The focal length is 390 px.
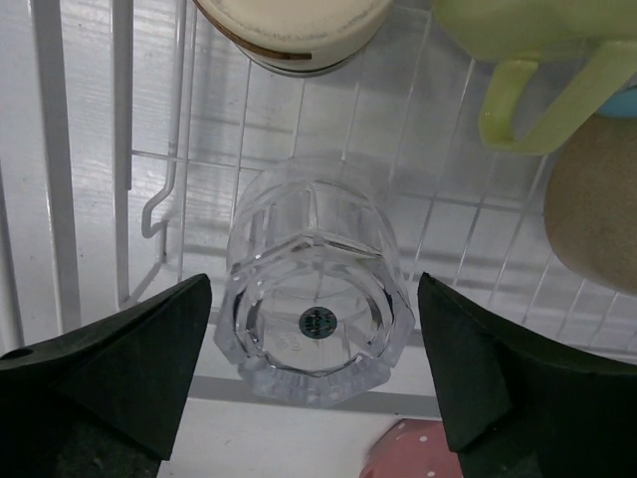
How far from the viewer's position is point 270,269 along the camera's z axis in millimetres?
122

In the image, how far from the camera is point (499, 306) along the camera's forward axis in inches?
11.33

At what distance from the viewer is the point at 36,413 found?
2.46 inches

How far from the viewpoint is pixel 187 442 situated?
1.073 feet

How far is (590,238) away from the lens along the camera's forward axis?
0.616 ft

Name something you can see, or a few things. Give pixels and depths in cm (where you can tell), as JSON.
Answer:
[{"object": "clear glass", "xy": [313, 299]}, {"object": "cream bowl", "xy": [290, 25], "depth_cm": 9.8}]

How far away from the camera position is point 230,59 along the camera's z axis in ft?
0.706

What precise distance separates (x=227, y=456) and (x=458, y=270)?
25.2 cm

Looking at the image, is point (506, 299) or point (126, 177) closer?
point (126, 177)

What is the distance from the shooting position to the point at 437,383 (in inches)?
4.91

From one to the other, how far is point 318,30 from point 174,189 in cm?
17.3

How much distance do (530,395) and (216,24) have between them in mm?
113

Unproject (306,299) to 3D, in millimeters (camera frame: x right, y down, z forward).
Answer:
(-7, 20, 125)

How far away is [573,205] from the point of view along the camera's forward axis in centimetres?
19.2

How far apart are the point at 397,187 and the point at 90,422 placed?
0.678 feet

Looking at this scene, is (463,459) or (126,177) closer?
(463,459)

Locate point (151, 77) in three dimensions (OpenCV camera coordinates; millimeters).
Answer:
(-98, -89, 217)

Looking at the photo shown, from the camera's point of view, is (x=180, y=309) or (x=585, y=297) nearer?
(x=180, y=309)
